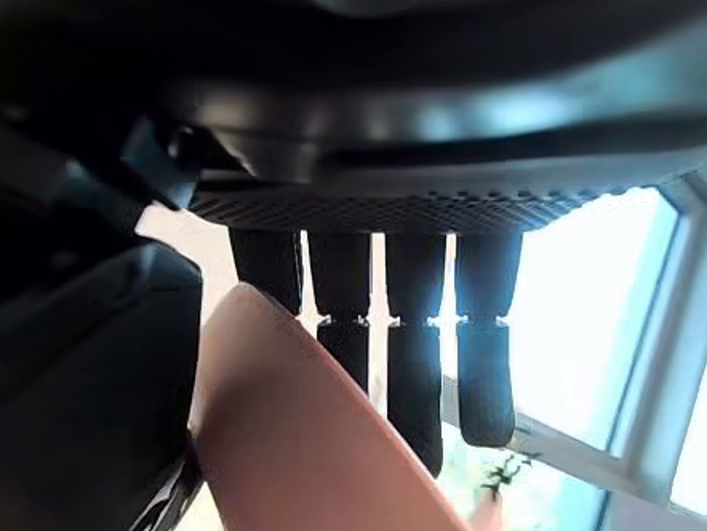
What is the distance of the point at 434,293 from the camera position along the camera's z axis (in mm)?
124

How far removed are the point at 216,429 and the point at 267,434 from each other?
0.013 meters

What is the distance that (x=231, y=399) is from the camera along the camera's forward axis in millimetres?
92

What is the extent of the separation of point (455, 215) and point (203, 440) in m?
0.062

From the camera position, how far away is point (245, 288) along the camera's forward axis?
107 mm

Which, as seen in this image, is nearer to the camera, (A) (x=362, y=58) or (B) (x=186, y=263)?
(A) (x=362, y=58)

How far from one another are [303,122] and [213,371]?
6.1 cm

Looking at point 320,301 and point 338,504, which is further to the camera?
point 320,301

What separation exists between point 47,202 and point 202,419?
0.052m

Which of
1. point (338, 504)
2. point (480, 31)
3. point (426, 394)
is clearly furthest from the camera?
point (426, 394)

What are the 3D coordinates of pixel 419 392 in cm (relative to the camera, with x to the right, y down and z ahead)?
(1.8, 3.5, 12.8)

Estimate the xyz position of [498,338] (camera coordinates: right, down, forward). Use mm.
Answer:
(39, 19, 124)

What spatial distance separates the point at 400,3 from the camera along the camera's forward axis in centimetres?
4.5

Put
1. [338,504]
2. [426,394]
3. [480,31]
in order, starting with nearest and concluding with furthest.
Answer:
[480,31] < [338,504] < [426,394]

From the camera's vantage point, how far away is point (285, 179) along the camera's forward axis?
68mm

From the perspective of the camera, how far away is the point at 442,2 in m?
0.044

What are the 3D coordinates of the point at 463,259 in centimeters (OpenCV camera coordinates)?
(2.7, -0.1, 11.6)

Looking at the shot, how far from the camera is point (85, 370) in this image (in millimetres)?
61

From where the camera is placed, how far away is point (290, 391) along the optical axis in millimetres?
85

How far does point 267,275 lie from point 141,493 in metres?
0.059

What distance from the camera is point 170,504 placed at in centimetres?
8.4

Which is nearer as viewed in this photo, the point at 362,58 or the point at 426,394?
the point at 362,58

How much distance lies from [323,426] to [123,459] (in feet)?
0.093
